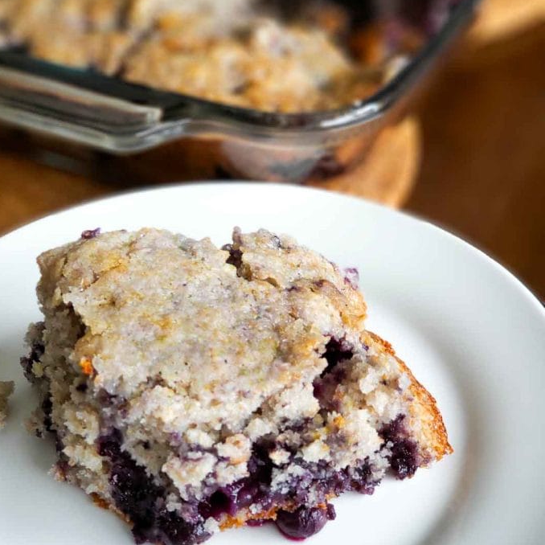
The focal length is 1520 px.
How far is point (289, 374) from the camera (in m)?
0.30
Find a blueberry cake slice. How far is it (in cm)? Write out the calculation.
Position in the image: (216, 383)
Edge pixels: (29, 330), (450, 448)
Apparent size = sqrt((450 - 29)**2 + (448 - 330)**2) = 437 px
True size ~ 8.8 cm
Distance = focal length * true size / apparent size = 1520 * 8.8 / 437 = 30.6 cm
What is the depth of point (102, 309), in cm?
30.7
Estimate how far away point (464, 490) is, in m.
0.31
